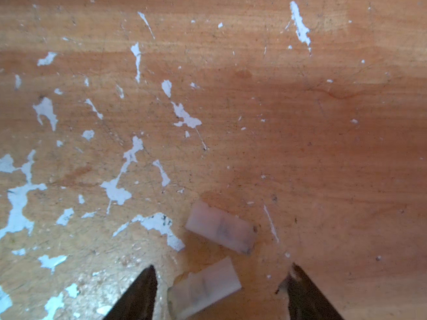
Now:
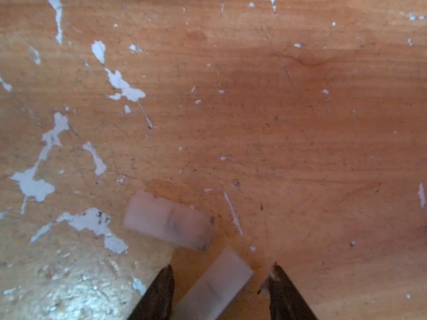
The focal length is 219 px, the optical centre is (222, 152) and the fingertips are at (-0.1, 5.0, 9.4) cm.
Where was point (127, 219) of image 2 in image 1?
[188, 223]
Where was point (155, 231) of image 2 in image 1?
[210, 234]
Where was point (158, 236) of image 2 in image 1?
[211, 238]
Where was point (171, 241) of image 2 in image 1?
[222, 244]
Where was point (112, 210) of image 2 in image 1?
[173, 215]
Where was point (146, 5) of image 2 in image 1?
[203, 51]
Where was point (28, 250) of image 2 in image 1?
[111, 242]
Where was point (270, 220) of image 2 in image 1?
[302, 231]
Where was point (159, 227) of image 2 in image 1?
[212, 231]
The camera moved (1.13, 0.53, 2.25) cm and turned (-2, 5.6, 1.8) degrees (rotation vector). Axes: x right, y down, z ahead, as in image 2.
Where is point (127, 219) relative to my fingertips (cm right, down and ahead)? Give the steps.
Match in image 1: (188, 223)
Lens distortion: small
Corrected for the turn = (188, 223) rotated by (2, -5.6, -1.8) degrees = (168, 217)
Parallax in x = 168 − 127 = 41 px
Pixels from centre = 168 − 222 = -54 px
Depth = (focal length × move right − pixels from centre × move ahead) / parallax = (219 × 1.13 − (-54) × 2.25) / 41 = (247.47 − (-121.5)) / 41 = 368.97 / 41 = 9.0 cm
Right of the camera ≈ -3.9 cm
Down from the camera ≈ 2.6 cm
From the fingertips = (right, down, depth) − fingertips = (-3.9, 2.6, 9.0) − (-0.1, 5.0, 9.4) = (-3.8, -2.4, -0.4) cm
Would the fingertips close on that exact spot? no
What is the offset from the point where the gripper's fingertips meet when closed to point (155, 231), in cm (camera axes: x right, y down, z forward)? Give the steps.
Match in image 1: (210, 234)
Lens distortion: small
Corrected for the turn = (210, 234) rotated by (2, -5.6, -1.8) degrees = (191, 227)
Parallax in x = 191 − 155 = 36 px
Pixels from centre = 191 − 222 = -31 px
Depth = (focal length × move right − pixels from centre × move ahead) / parallax = (219 × 1.13 − (-31) × 2.25) / 36 = (247.47 − (-69.75)) / 36 = 317.22 / 36 = 8.8 cm
Right of the camera ≈ -2.7 cm
Down from the camera ≈ 3.0 cm
From the fingertips = (right, down, depth) − fingertips = (-2.7, 3.0, 8.8) − (-0.1, 5.0, 9.4) = (-2.6, -2.0, -0.6) cm
Would the fingertips close on that exact spot? no
